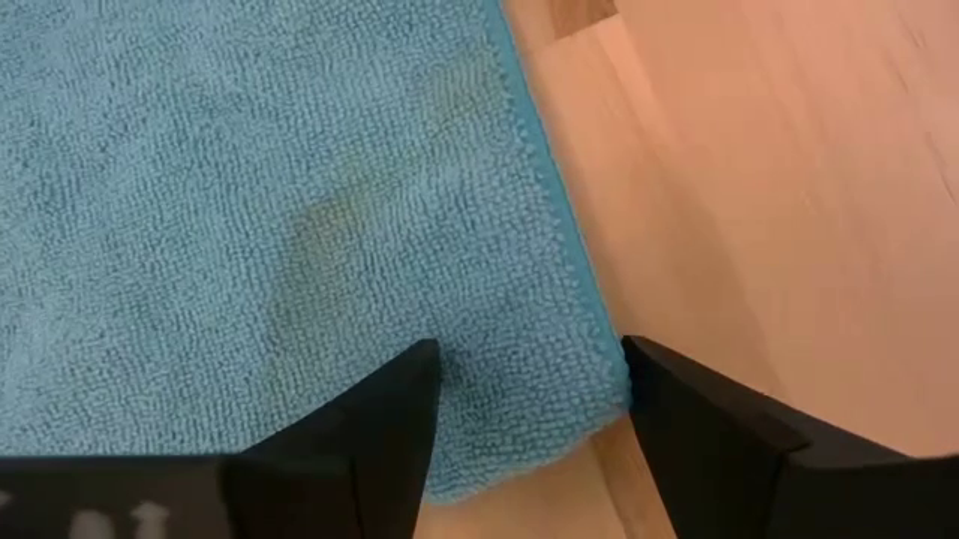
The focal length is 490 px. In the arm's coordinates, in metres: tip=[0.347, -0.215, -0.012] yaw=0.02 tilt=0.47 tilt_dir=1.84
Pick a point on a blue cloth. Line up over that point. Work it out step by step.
Blue cloth: pixel (285, 207)
Where the gripper would land: (528, 358)
Offset right in the image ≈ -0.062 m
Offset up in the image ≈ 0.038 m
Image right, in the arm's axes = (cos(yaw), sin(yaw)) = (cos(0.02), sin(0.02)) = (1.000, 0.020)
Image up, in the arm's axes = (-sin(yaw), cos(yaw)) = (-0.020, 1.000)
Move = offset right × image right + offset up × image up = -0.062 × (1.000, 0.020) + 0.038 × (-0.020, 1.000) = (-0.063, 0.037) m
New position = tip + move = (0.347, -0.215) + (-0.063, 0.037) = (0.284, -0.178) m
Length of the move = √((-0.063)² + 0.037²) = 0.073 m
Already lined up (within 0.02 m)? 0.073 ≥ 0.02, so no
